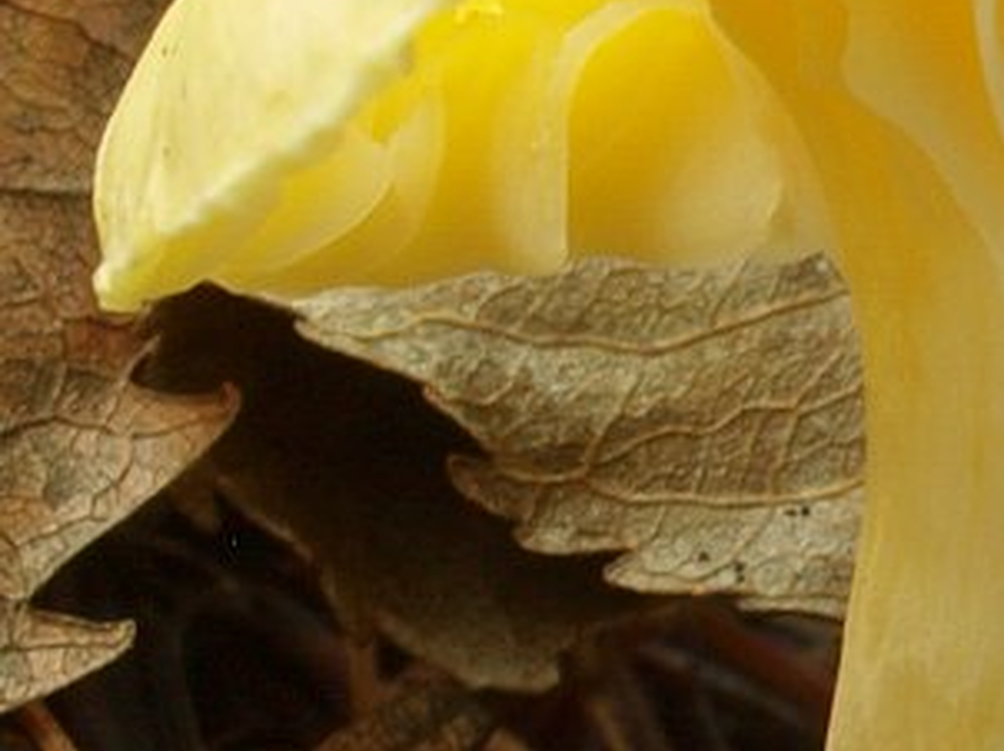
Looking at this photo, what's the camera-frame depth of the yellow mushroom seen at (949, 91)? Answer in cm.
12.4 cm
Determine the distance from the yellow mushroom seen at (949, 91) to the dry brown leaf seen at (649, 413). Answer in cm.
3.7 cm
